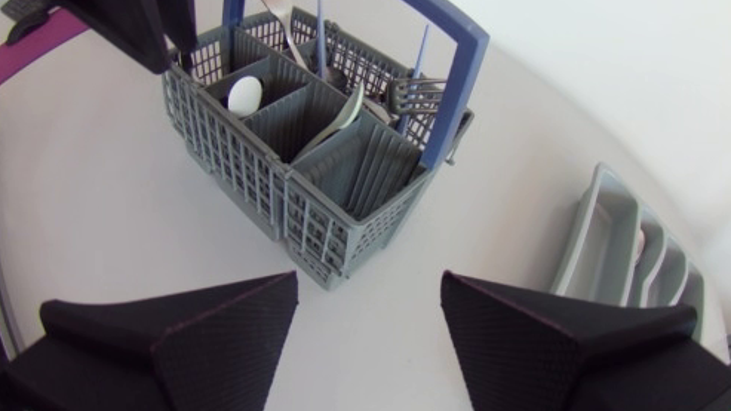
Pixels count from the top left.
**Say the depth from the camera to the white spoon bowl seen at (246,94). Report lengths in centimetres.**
~20 cm

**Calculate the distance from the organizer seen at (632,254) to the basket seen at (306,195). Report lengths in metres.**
~0.37 m

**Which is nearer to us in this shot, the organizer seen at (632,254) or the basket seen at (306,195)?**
The basket

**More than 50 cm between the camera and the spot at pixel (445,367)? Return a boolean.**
False

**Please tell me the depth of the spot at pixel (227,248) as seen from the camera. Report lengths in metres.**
~0.27 m

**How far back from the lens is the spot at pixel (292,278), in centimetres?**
~11 cm

